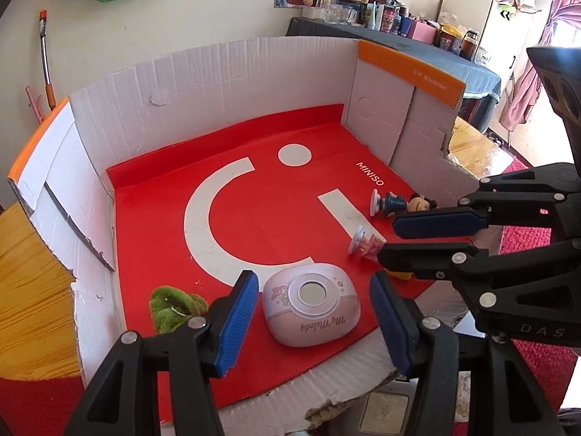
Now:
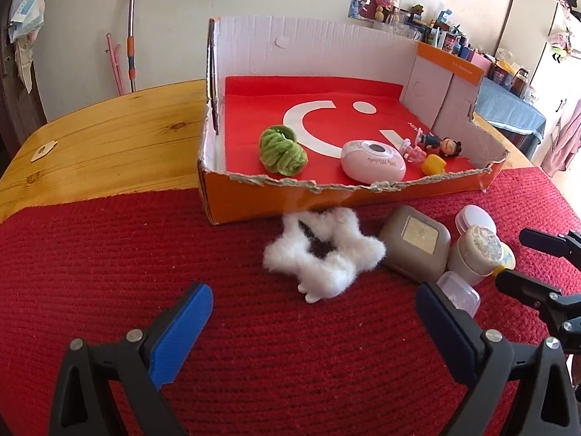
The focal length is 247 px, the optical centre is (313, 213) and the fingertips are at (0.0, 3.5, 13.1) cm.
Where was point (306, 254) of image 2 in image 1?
out of view
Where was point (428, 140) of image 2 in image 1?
[390, 205]
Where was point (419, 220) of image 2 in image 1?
[383, 392]
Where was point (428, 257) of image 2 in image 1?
out of view
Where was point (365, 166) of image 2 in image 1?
[299, 336]
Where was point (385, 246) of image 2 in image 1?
out of view
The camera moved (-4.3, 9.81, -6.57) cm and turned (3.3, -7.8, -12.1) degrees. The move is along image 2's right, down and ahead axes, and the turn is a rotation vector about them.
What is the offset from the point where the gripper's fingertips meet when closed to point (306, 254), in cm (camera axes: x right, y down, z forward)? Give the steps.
Same point in image 1: out of view, so can't triangulate
Depth by eye ≈ 12.8 cm
Right of the camera = (x − centre x) × depth ÷ focal length = (306 − 313) × 12.8 ÷ 247 = -0.4 cm
Down from the camera = (y − centre y) × depth ÷ focal length = (254 − 213) × 12.8 ÷ 247 = 2.1 cm
Offset = (right, down, depth) − fingertips = (-0.4, 2.1, 12.8) − (0.0, 3.5, 13.1) = (-0.4, -1.4, -0.3) cm
Is that point where the fingertips would close? maybe
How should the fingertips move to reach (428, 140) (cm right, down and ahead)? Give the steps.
Same point in image 1: (390, 205)
Lens distortion: too large to triangulate
Depth by eye ≈ 23.4 cm
Right of the camera ≈ 12.3 cm
Down from the camera ≈ -7.8 cm
Offset = (right, down, depth) − fingertips = (12.3, -7.8, 23.4) − (0.0, 3.5, 13.1) = (12.3, -11.3, 10.3) cm
Is that point where the fingertips would close? no
